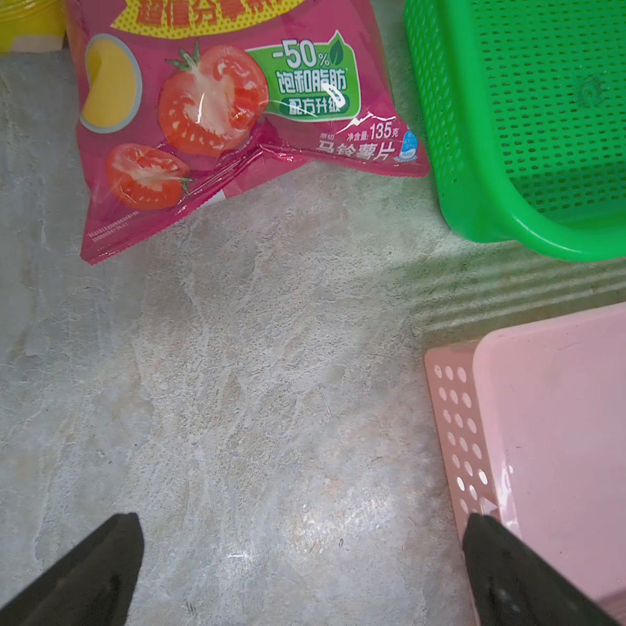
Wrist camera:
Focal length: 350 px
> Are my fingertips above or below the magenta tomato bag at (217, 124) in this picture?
Below.
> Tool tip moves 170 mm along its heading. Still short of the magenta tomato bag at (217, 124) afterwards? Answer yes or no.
No.
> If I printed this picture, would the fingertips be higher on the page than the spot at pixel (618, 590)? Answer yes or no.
Yes.
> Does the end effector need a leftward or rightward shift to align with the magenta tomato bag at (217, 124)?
Left.
